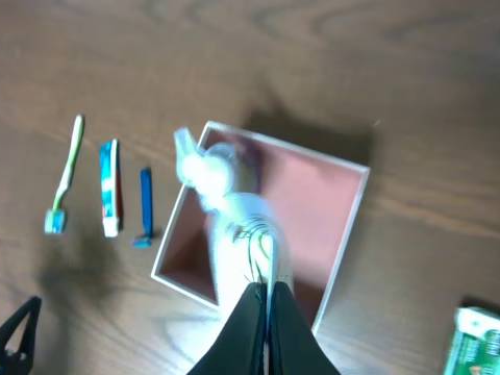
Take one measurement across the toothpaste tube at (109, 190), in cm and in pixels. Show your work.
Actual span: about 14.7 cm
Endpoints: (108, 143), (110, 237)
Apparent span = sqrt((110 - 108)^2 + (237 - 143)^2) = 94 px
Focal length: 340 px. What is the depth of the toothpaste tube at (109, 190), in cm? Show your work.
Depth = focal length * actual span / apparent span = 340 * 14.7 / 94 = 53.2 cm
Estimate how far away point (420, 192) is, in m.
0.42
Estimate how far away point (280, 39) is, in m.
0.49
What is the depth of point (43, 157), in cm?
55.9
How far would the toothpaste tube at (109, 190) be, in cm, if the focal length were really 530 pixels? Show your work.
Depth = focal length * actual span / apparent span = 530 * 14.7 / 94 = 82.9 cm
